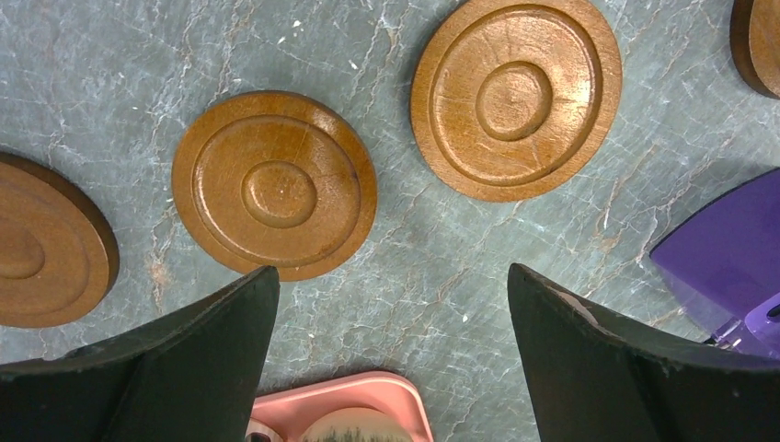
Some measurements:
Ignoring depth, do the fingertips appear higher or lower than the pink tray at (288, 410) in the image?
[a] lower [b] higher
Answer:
b
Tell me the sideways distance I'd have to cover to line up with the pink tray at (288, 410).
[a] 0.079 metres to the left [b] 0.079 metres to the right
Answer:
a
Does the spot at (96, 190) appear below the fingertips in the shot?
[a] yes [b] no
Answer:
b
